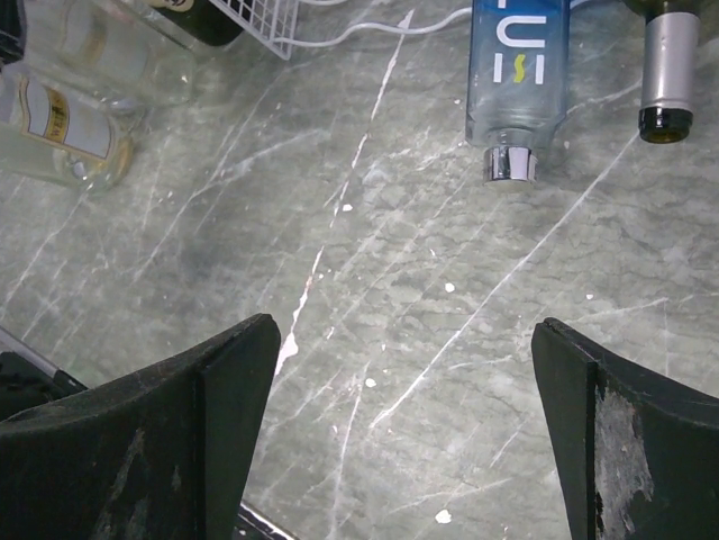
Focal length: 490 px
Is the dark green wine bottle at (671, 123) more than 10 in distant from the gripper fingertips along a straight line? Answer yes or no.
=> no
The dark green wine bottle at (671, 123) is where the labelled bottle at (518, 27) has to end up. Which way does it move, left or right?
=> right
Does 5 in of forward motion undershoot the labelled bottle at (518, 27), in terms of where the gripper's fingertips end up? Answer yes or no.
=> yes
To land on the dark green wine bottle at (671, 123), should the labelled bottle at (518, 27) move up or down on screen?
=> down
